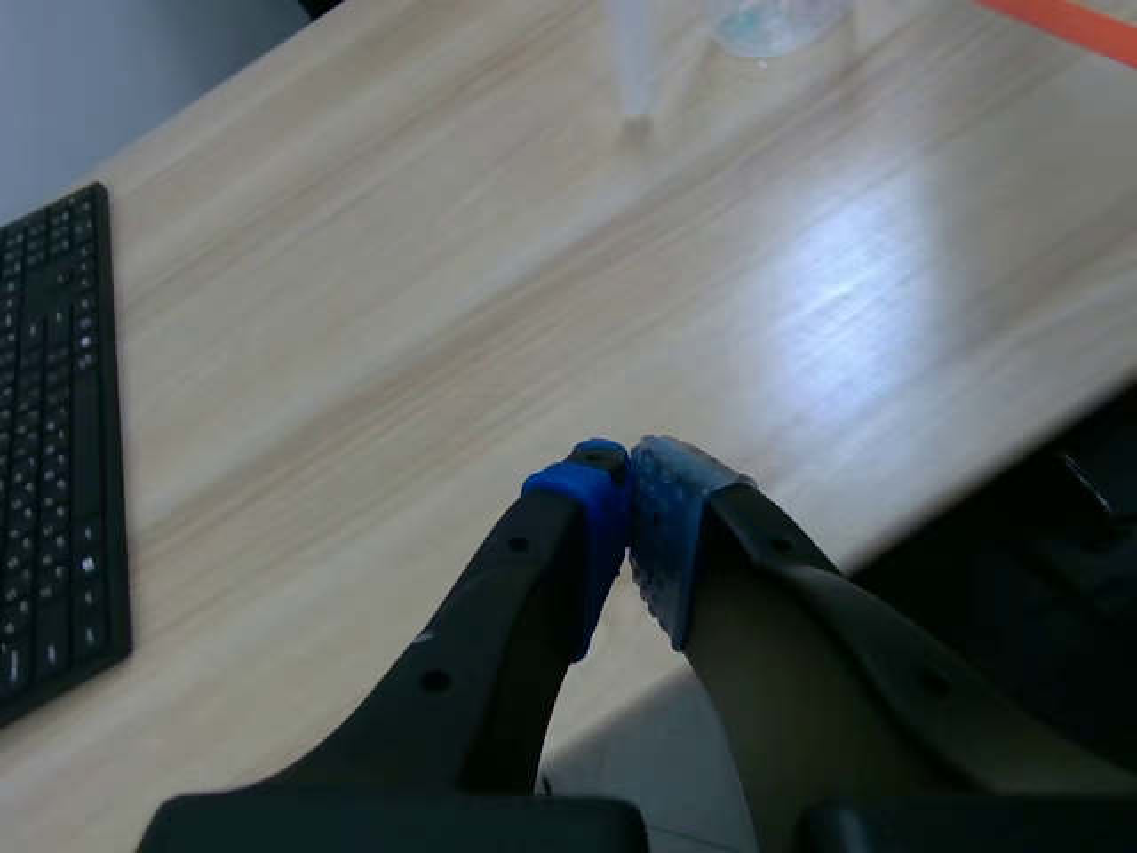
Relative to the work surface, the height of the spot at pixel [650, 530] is 5 inches.
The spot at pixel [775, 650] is 6 inches above the work surface.
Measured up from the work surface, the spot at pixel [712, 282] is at 0 inches.
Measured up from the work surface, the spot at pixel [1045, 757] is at 6 inches.
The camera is 9 inches above the work surface.
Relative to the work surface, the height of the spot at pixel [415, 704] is 7 inches.
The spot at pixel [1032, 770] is 7 inches above the work surface.
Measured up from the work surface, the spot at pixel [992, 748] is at 7 inches.
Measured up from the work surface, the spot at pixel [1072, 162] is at 0 inches.
